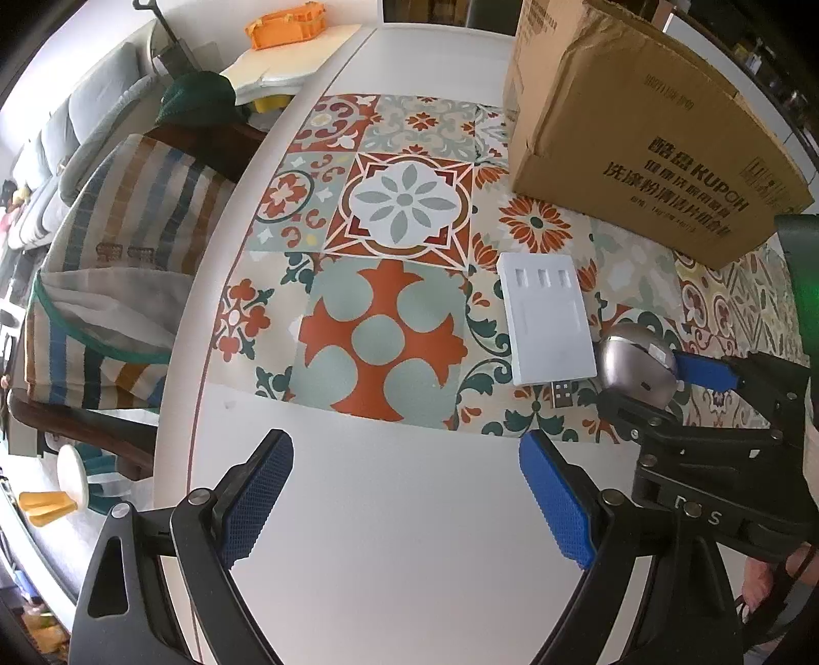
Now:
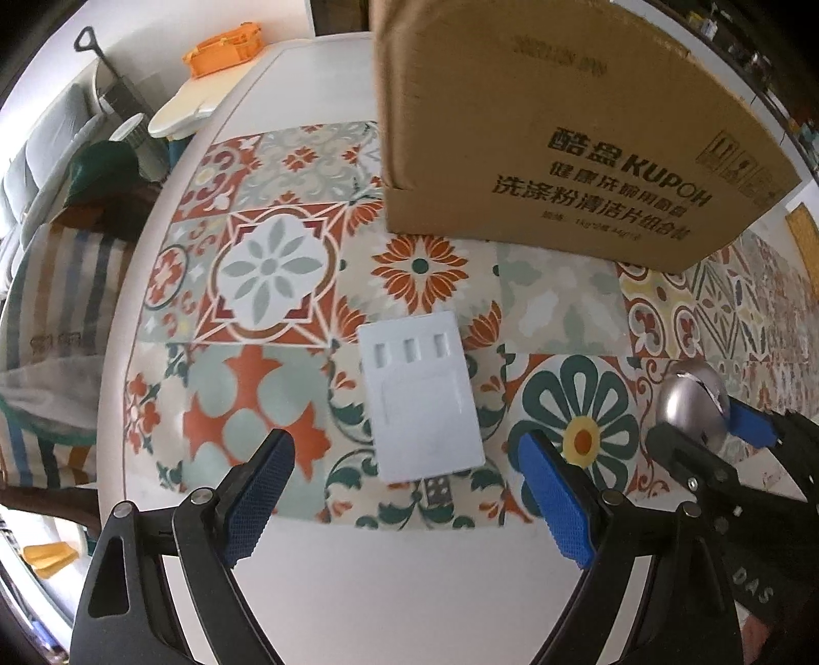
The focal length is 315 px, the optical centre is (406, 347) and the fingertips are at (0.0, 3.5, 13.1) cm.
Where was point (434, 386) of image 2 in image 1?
[560, 308]
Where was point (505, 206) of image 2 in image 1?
[608, 186]
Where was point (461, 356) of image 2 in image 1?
[578, 289]
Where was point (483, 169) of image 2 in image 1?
[602, 155]
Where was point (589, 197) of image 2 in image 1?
[666, 191]
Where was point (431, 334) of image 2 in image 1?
[556, 269]
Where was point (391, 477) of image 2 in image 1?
[529, 378]
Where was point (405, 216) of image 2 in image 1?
[531, 180]
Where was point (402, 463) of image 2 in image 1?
[537, 366]
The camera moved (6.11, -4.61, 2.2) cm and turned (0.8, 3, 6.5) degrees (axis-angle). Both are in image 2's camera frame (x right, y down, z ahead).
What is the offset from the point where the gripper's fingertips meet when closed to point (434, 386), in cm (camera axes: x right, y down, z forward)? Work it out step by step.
Match in image 1: (560, 308)
Lens distortion: too large to triangulate
Depth by eye ≈ 14.0 cm
Right of the camera = (x - centre x) * depth / focal length = (434 - 406) * 14.0 / 315 = 1.2 cm
Down from the camera = (y - centre y) * depth / focal length = (386 - 347) * 14.0 / 315 = 1.7 cm
From the fingertips = (right, down, depth) - fingertips = (1.2, 1.7, 14.0) - (0.0, 3.5, 13.1) = (1.2, -1.8, 0.9) cm
Would closing now pinch that exact spot? maybe
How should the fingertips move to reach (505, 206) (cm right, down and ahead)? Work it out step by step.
Match in image 1: (608, 186)
Lens distortion: too large to triangulate
Depth by eye ≈ 14.1 cm
Right of the camera ≈ 5.0 cm
Down from the camera ≈ -7.1 cm
From the fingertips = (right, down, depth) - fingertips = (5.0, -7.1, 14.1) - (0.0, 3.5, 13.1) = (5.0, -10.6, 1.0) cm
Would closing now pinch that exact spot? no
